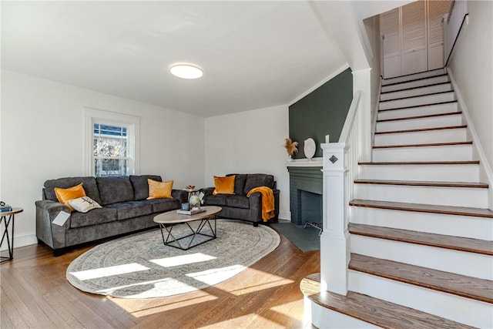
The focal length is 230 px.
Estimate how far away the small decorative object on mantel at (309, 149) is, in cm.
397.9
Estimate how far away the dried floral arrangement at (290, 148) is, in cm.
454.3
